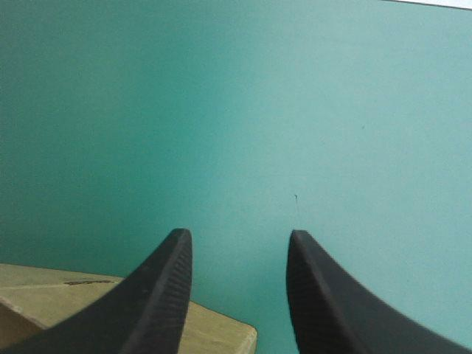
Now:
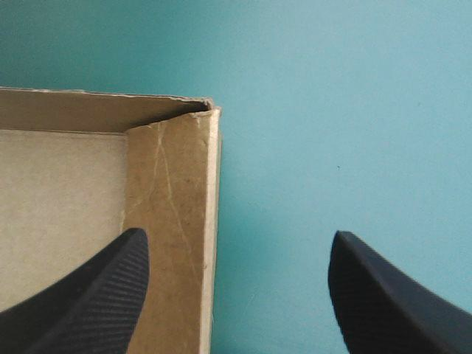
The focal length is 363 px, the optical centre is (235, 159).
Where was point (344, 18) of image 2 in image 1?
[286, 64]
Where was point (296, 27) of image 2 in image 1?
[245, 80]
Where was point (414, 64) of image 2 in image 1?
[355, 94]
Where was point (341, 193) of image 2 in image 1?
[302, 222]
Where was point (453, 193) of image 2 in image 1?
[411, 208]
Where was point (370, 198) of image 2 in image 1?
[330, 222]
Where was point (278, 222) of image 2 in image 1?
[247, 256]
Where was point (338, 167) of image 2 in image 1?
[297, 197]
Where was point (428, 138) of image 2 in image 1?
[377, 159]
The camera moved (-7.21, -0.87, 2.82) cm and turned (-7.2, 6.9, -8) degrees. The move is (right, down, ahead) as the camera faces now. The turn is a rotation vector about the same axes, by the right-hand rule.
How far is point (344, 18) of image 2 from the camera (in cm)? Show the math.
In image 1: (286, 64)
Lens distortion: small
Corrected for the turn = (286, 64) rotated by (7.2, -6.9, 8) degrees = (259, 20)
Shift in x = 259 - 344 = -85 px
Pixels from centre = 259 - 235 = 24 px
Depth = (focal length * move right - pixels from centre * move ahead) / shift = (363 * (-7.21) - 24 * 2.82) / (-85) = (-2617.23 - 67.68) / (-85) = -2684.91 / (-85) = 31.6 cm
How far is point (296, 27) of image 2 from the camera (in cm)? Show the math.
In image 1: (245, 80)
Lens distortion: small
Corrected for the turn = (245, 80) rotated by (7.2, -6.9, 8) degrees = (215, 30)
Shift in x = 215 - 296 = -81 px
Pixels from centre = 215 - 235 = -20 px
Depth = (focal length * move right - pixels from centre * move ahead) / shift = (363 * (-7.21) - (-20) * 2.82) / (-81) = (-2617.23 - (-56.4)) / (-81) = -2560.83 / (-81) = 31.6 cm
